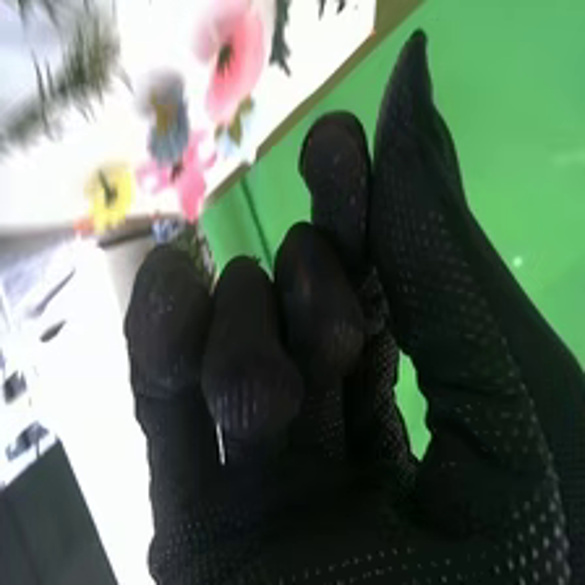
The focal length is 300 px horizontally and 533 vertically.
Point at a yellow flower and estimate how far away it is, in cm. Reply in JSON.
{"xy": [110, 191], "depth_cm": 24.9}
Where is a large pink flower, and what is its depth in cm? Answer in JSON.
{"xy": [231, 37], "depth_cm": 20.1}
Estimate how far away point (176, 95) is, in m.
0.214
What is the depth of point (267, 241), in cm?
135.7
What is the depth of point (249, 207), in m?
1.361
